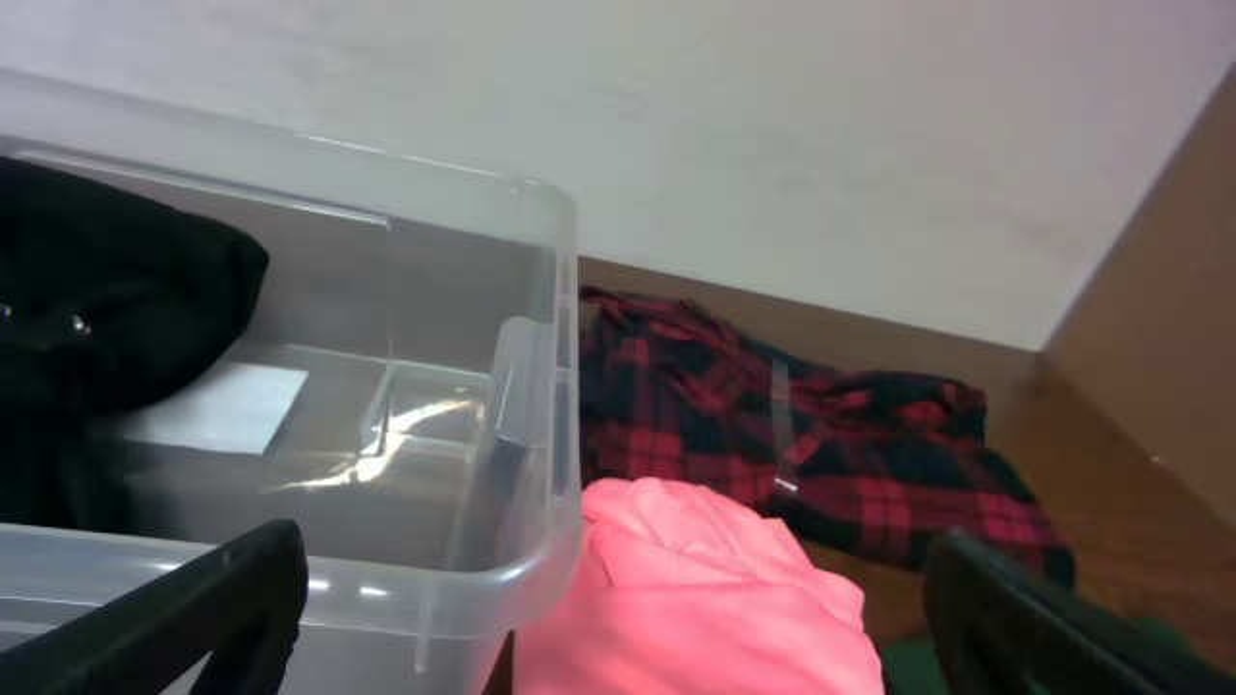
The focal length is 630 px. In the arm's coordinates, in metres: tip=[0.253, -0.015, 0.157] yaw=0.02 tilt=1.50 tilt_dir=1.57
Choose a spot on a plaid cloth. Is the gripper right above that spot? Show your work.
Plaid cloth: pixel (842, 450)
Going straight down, the gripper lands: below the image
Gap right in the image ≈ 0.160 m
Gap up in the image ≈ 0.224 m
Image right, in the arm's axes = (cos(yaw), sin(yaw)) = (cos(0.02), sin(0.02)) = (1.000, 0.020)
Image up, in the arm's axes = (-sin(yaw), cos(yaw)) = (-0.020, 1.000)
Move = gap right × image right + gap up × image up = 0.160 × (1.000, 0.020) + 0.224 × (-0.020, 1.000) = (0.156, 0.227) m
New position = tip + move = (0.253, -0.015) + (0.156, 0.227) = (0.409, 0.212) m
Length of the move = √(0.156² + 0.227²) = 0.275 m
Lined up (within 0.02 m)? 0.275 ≥ 0.02, so no
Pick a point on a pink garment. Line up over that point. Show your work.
Pink garment: pixel (702, 611)
Going straight down, the gripper lands: below the image
Gap right in the image ≈ 0.059 m
Gap up in the image ≈ 0.099 m
Image right, in the arm's axes = (cos(yaw), sin(yaw)) = (cos(0.02), sin(0.02)) = (1.000, 0.020)
Image up, in the arm's axes = (-sin(yaw), cos(yaw)) = (-0.020, 1.000)
Move = gap right × image right + gap up × image up = 0.059 × (1.000, 0.020) + 0.099 × (-0.020, 1.000) = (0.057, 0.100) m
New position = tip + move = (0.253, -0.015) + (0.057, 0.100) = (0.310, 0.085) m
Length of the move = √(0.057² + 0.100²) = 0.115 m
Lined up before moving (within 0.02 m)? 0.115 ≥ 0.02, so no
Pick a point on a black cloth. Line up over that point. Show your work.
Black cloth: pixel (130, 277)
Going straight down, the gripper lands: below the image
Gap right in the image ≈ -0.217 m
Gap up in the image ≈ 0.202 m
Image right, in the arm's axes = (cos(yaw), sin(yaw)) = (cos(0.02), sin(0.02)) = (1.000, 0.020)
Image up, in the arm's axes = (-sin(yaw), cos(yaw)) = (-0.020, 1.000)
Move = gap right × image right + gap up × image up = -0.217 × (1.000, 0.020) + 0.202 × (-0.020, 1.000) = (-0.221, 0.198) m
New position = tip + move = (0.253, -0.015) + (-0.221, 0.198) = (0.032, 0.183) m
Length of the move = √((-0.221)² + 0.198²) = 0.297 m
Lined up before moving (within 0.02 m)? 0.297 ≥ 0.02, so no
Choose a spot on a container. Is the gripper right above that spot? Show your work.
Container: pixel (418, 462)
Going straight down, the gripper lands: below the image
Gap right in the image ≈ -0.076 m
Gap up in the image ≈ 0.193 m
Image right, in the arm's axes = (cos(yaw), sin(yaw)) = (cos(0.02), sin(0.02)) = (1.000, 0.020)
Image up, in the arm's axes = (-sin(yaw), cos(yaw)) = (-0.020, 1.000)
Move = gap right × image right + gap up × image up = -0.076 × (1.000, 0.020) + 0.193 × (-0.020, 1.000) = (-0.080, 0.191) m
New position = tip + move = (0.253, -0.015) + (-0.080, 0.191) = (0.173, 0.176) m
Length of the move = √((-0.080)² + 0.191²) = 0.207 m
Lined up (within 0.02 m)? 0.207 ≥ 0.02, so no
